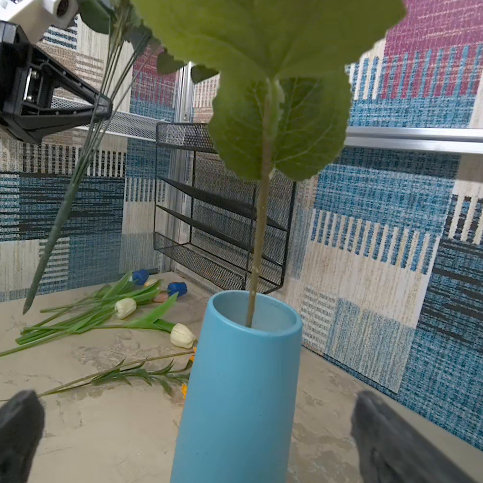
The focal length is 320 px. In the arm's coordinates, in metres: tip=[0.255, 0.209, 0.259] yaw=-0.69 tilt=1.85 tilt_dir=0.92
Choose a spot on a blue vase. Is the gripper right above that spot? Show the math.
Blue vase: pixel (227, 478)
Where the gripper would land: below the picture
Gap right in the picture ~ 0.039 m
Gap up in the picture ~ 0.106 m
Picture right, in the arm's axes = (cos(yaw), sin(yaw)) = (cos(-0.69), sin(-0.69)) = (0.771, -0.637)
Picture up, in the arm's axes = (-sin(yaw), cos(yaw)) = (0.637, 0.771)
Move = gap right * picture right + gap up * picture up = 0.039 * (0.771, -0.637) + 0.106 * (0.637, 0.771) = (0.098, 0.057) m
Goal = tip + move = (0.255, 0.209) + (0.098, 0.057) = (0.353, 0.266) m
Length of the move = sqrt(0.098**2 + 0.057**2) = 0.113 m
Lined up (within 0.02 m)? 0.113 >= 0.02, so no
